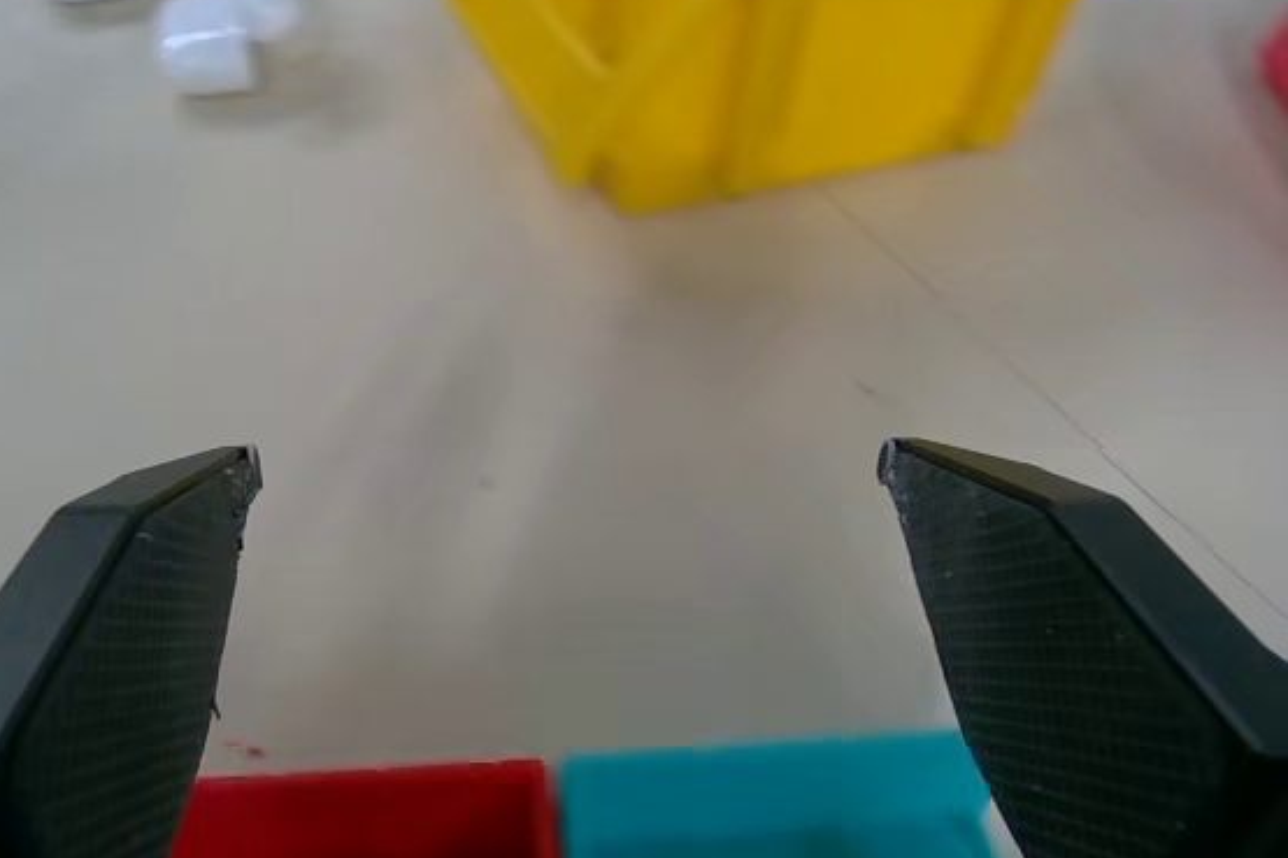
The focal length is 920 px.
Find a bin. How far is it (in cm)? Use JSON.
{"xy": [798, 17], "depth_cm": 23.9}
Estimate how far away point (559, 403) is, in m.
0.235
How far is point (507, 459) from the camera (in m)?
0.222
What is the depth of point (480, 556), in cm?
20.3
